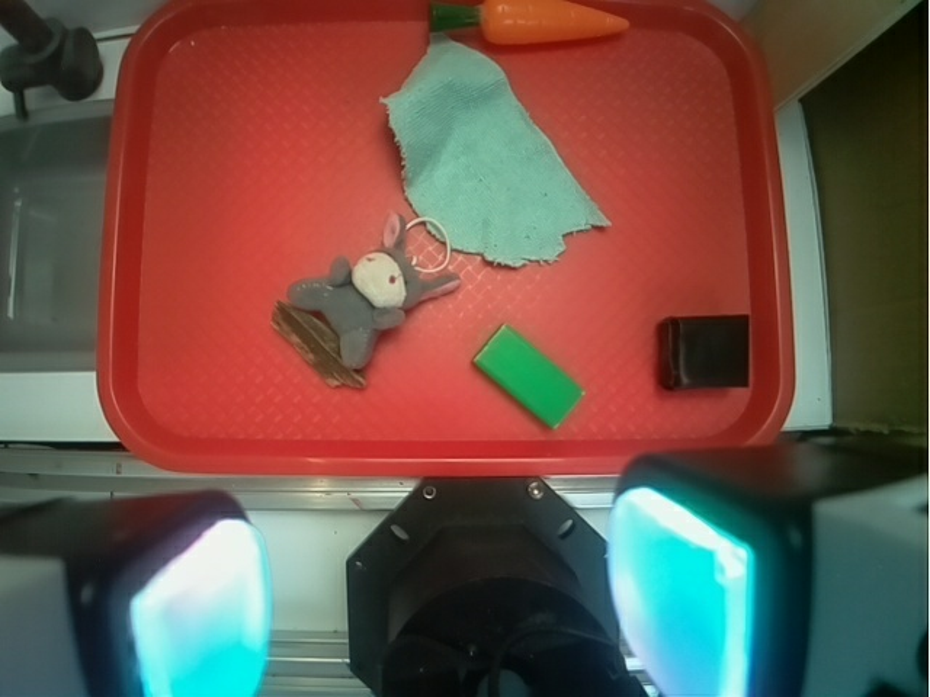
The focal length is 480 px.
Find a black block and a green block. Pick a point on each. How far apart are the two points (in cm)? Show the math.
Black block: at (705, 353), depth ≈ 26.7 cm
Green block: at (528, 373), depth ≈ 26.9 cm
Offset across the image ≈ 10.2 cm
Depth offset = 26.9 − 26.7 = 0.2 cm
Straight-line distance = √(offset across the image² + depth offset²) = √(10.2² + 0.2²) = 10.2 cm
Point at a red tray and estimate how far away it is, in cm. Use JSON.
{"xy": [218, 160], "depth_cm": 28.7}
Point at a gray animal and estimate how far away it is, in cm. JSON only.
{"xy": [368, 295], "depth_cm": 24.6}
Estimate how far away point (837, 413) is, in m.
0.291
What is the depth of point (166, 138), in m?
0.287
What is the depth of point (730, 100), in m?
0.296
